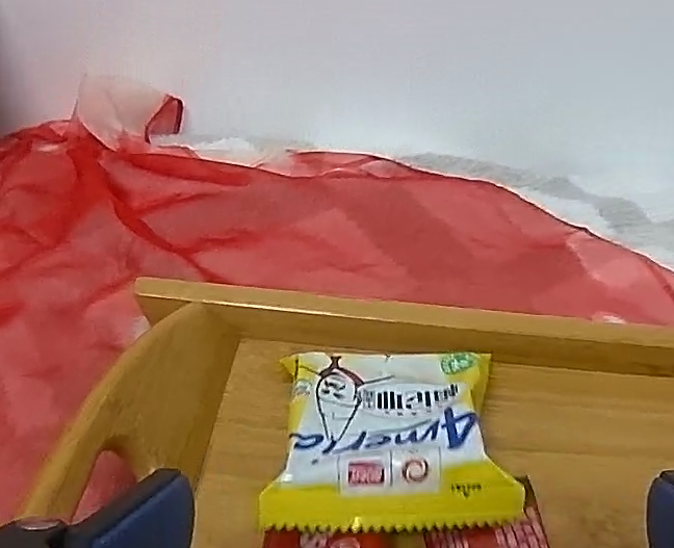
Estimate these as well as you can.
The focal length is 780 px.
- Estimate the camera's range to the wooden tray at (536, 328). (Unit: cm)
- 28.2 centimeters
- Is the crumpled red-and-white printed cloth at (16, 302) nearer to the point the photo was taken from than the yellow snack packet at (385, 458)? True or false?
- false
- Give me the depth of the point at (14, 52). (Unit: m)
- 0.493 meters
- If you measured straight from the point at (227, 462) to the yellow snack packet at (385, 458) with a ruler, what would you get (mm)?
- 57 millimeters
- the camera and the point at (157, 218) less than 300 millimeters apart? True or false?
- false
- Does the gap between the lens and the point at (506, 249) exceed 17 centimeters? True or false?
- true
